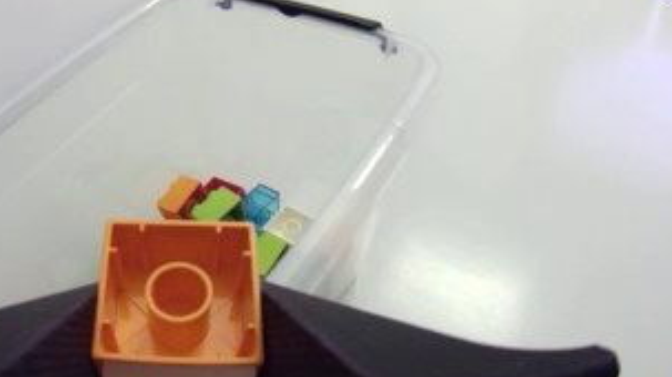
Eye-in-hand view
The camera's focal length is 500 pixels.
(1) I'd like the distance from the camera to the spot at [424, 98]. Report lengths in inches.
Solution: 9.0in
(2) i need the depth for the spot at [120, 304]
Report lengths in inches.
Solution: 4.1in
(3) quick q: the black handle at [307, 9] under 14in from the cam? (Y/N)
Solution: Y
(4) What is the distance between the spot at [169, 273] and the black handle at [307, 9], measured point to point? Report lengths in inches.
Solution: 8.1in
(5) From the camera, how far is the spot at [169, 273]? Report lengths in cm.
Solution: 10.3cm
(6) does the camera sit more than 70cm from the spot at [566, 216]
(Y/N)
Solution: N
